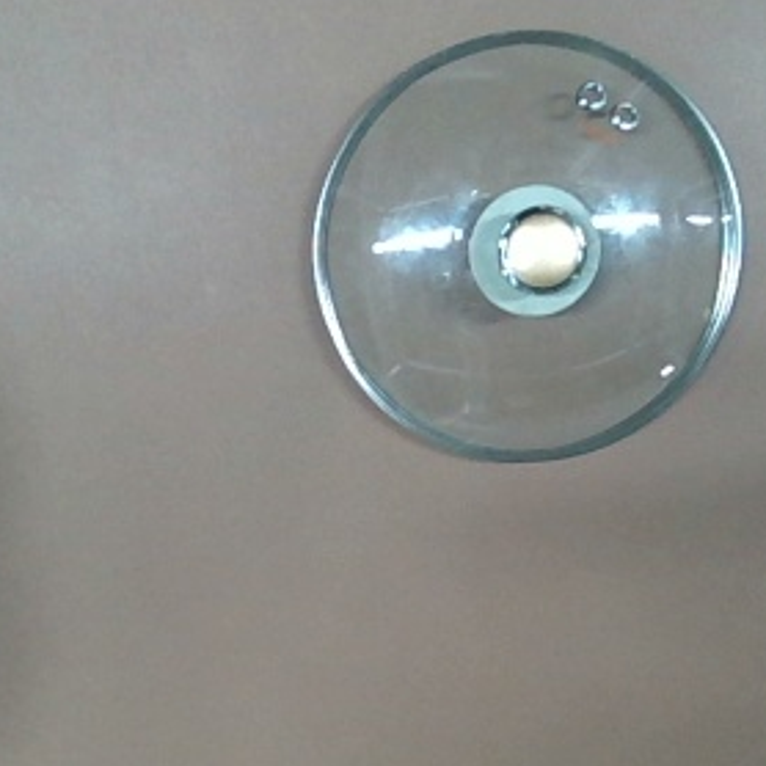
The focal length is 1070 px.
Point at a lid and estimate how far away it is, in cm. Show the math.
Position in the image: (527, 216)
Endpoints: (315, 246), (739, 246)
Size in the image = 739 - 315 = 424 px
Real size ≈ 24.1 cm
Depth = focal length · real size / size in the image = 1070 · 24.1 / 424 = 60.8 cm
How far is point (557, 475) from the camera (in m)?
0.634
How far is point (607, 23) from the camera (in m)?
0.586
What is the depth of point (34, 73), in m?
0.599
